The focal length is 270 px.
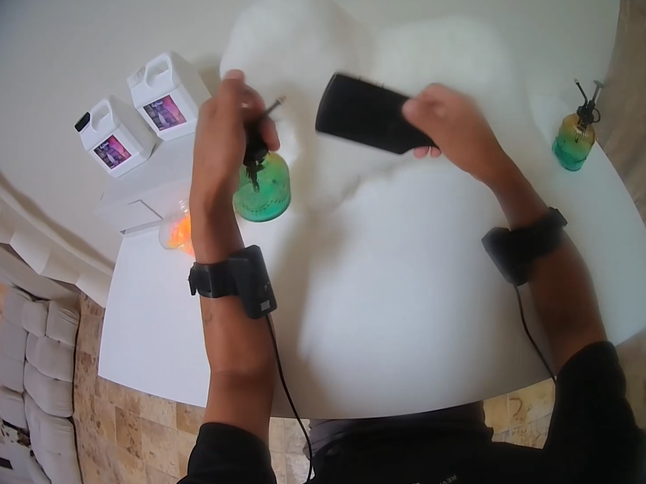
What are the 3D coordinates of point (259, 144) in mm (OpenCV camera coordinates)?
(-68, -105, 273)

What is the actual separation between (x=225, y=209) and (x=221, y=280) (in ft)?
0.229

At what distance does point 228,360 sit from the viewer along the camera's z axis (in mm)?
265

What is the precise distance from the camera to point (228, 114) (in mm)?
205

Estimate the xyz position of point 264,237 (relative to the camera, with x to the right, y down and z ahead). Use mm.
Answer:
(-98, -8, 449)

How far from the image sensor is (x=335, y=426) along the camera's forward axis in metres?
0.454

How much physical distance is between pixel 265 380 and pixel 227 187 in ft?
0.686

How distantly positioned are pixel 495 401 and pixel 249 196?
110.5 centimetres

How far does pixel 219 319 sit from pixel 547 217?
36.9 centimetres

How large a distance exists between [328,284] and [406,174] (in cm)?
22.2

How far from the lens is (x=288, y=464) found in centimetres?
82.4

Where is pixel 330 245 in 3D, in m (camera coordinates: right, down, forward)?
(0.011, 0.005, 0.404)

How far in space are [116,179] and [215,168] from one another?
18.46 inches

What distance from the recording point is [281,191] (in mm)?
312

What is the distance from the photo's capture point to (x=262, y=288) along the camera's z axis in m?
0.251

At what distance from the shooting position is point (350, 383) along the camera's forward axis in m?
0.309

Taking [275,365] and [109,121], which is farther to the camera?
[109,121]

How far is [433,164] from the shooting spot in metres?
0.418

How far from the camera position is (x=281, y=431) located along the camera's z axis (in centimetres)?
89.0
